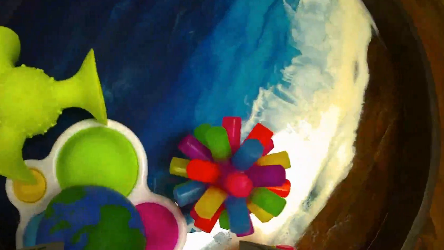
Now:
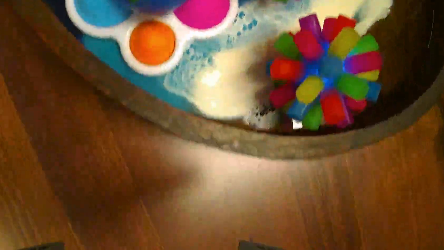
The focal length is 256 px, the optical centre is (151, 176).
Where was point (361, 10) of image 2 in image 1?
[318, 183]
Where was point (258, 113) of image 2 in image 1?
out of view
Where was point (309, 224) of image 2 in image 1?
out of view
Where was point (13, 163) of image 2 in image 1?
out of view
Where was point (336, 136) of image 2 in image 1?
out of view
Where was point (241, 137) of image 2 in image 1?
out of view
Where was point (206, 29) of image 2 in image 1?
out of view
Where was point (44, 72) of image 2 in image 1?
out of view
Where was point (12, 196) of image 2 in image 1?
out of view
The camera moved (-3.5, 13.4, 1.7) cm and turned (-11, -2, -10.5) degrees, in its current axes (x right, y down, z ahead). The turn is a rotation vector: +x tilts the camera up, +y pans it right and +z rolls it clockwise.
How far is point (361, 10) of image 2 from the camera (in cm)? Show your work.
Match in image 1: (318, 183)
Lens distortion: too large to triangulate
Depth by eye ≈ 17.5 cm
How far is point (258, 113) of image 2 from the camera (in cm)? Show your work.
Match in image 1: out of view, so can't triangulate
Depth by eye ≈ 19.4 cm
